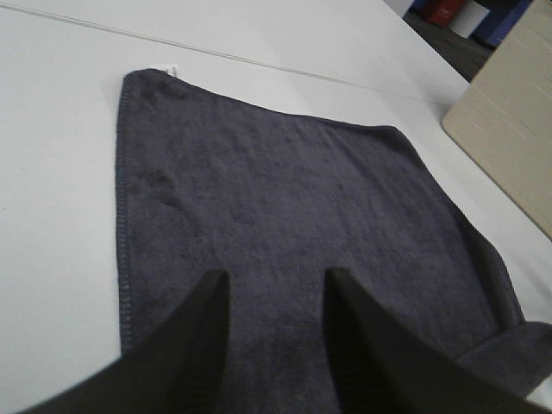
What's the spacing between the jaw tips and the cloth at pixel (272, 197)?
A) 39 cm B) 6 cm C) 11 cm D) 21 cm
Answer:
D)
